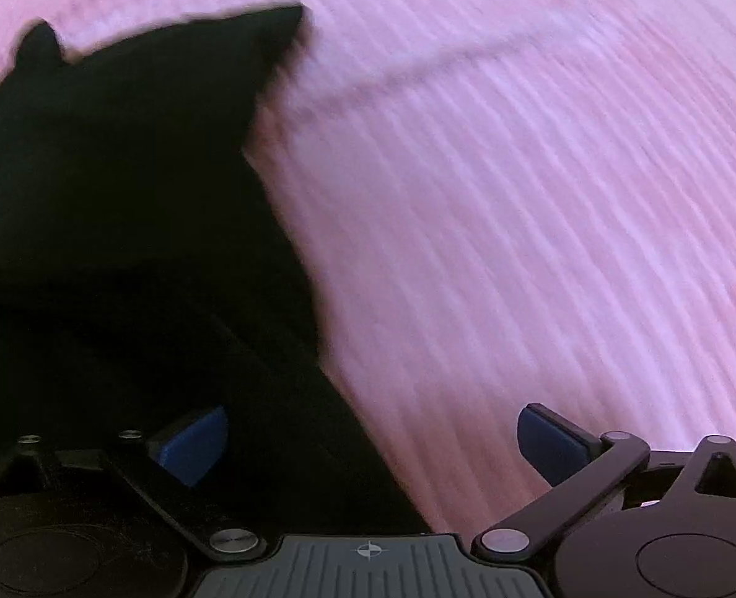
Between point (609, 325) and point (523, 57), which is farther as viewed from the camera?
point (523, 57)

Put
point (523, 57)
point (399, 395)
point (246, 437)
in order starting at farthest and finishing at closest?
point (523, 57) → point (399, 395) → point (246, 437)

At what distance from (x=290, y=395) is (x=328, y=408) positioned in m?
0.014

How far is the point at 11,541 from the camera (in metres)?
0.048

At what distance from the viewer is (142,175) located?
0.210m

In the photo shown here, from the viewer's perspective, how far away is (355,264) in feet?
0.732

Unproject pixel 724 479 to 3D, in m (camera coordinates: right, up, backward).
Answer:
(0.075, -0.038, -0.071)

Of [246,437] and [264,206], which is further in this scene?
[264,206]

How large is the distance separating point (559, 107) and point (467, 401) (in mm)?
188

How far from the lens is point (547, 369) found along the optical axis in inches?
7.82

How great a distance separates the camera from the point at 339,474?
14.8 centimetres

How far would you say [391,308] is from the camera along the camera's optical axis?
214mm

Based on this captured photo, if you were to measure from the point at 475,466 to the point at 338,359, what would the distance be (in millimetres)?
77

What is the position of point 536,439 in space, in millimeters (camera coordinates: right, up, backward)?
(45, -38, -115)

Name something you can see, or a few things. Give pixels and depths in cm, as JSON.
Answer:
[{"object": "black garment", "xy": [78, 239], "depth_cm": 19.7}, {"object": "pink bedspread", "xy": [554, 207], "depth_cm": 22.8}]

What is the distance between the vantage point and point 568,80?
0.260 metres

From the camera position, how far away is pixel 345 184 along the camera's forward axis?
0.787 feet

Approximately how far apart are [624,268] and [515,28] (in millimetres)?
194
